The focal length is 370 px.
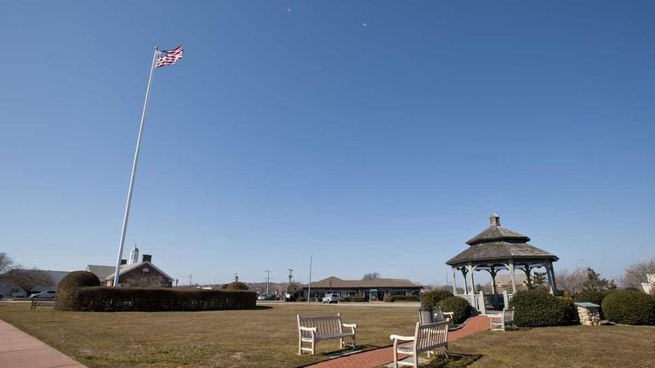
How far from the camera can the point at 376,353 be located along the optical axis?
9273 millimetres

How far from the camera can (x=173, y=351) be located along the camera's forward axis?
9.41m

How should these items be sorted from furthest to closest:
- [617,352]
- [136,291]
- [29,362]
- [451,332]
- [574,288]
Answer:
1. [574,288]
2. [136,291]
3. [451,332]
4. [617,352]
5. [29,362]

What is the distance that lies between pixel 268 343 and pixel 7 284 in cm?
9276

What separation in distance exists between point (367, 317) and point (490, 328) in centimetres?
957

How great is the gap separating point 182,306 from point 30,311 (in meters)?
10.4

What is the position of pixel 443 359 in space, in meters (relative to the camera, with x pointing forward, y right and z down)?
(8.51, 2.65, 4.02)

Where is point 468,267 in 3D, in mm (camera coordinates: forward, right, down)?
(23484, 8874, 5255)

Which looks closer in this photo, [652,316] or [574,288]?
[652,316]

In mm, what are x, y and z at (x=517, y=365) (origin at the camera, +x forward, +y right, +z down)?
(7914, 4038, 3849)

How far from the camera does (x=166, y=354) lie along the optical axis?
350 inches

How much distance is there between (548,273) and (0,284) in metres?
97.1

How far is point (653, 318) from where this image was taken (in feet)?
52.2

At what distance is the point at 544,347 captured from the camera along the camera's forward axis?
33.6ft

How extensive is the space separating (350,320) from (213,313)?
12891mm

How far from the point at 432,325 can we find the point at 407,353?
988 mm

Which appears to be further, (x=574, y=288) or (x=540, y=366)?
(x=574, y=288)

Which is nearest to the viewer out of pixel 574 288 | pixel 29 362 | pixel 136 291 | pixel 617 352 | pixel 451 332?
pixel 29 362

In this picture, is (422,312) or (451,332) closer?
(422,312)

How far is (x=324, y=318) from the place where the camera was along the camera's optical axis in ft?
32.3

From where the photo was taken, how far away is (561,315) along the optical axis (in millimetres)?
15852

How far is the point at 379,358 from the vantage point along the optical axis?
869 centimetres

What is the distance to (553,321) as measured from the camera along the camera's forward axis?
15.7 m
